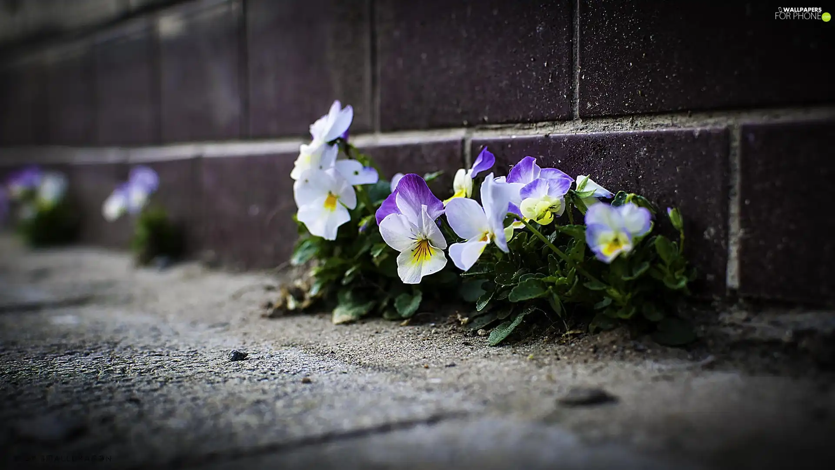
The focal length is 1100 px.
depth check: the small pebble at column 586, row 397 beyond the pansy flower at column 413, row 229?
No

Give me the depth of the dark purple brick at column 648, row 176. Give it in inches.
About 20.7 inches

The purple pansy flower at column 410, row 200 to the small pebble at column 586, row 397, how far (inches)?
About 5.9 inches

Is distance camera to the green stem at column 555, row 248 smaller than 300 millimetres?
No

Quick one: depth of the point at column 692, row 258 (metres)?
About 0.510 metres

